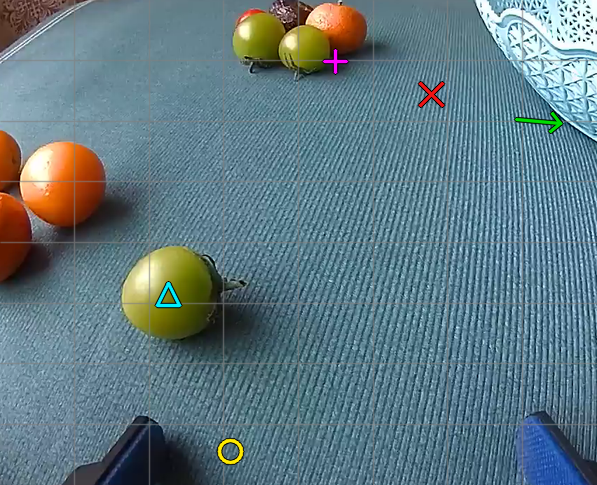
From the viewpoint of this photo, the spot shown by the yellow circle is 10.6 cm away.
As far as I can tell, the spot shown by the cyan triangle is 11.6 cm from the camera.
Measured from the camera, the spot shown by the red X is 22.5 cm away.
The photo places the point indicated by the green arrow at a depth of 20.0 cm.
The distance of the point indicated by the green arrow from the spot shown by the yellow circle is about 22.5 cm.
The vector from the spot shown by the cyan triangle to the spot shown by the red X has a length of 18.3 cm.
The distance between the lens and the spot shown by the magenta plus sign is 26.0 cm.
